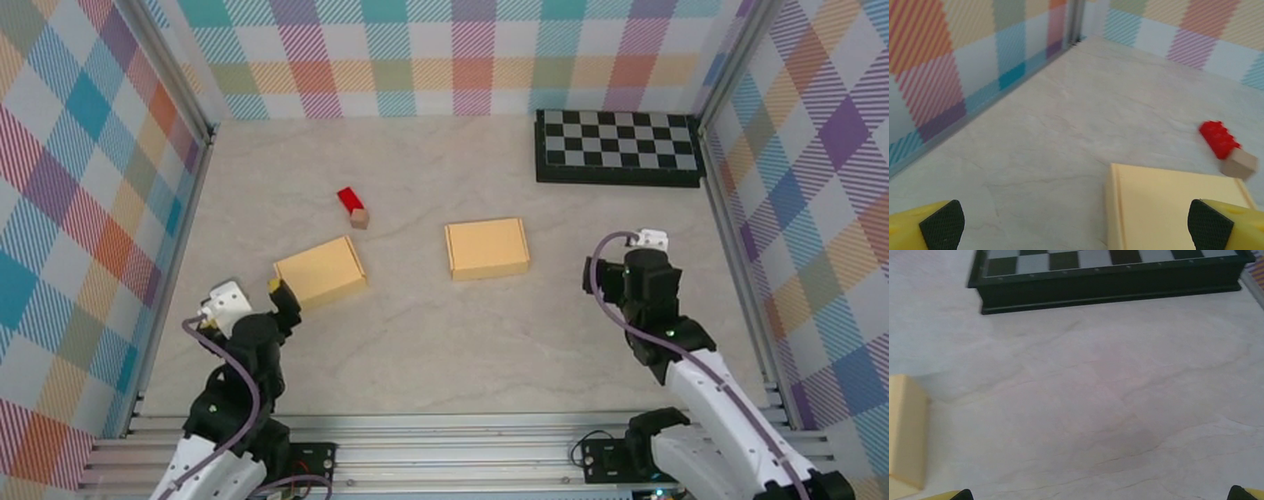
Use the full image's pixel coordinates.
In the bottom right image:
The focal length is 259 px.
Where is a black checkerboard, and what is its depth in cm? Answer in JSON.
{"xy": [1105, 267], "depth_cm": 32.1}
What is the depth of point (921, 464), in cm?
23.4
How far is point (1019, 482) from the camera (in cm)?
22.8
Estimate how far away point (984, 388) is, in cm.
28.2
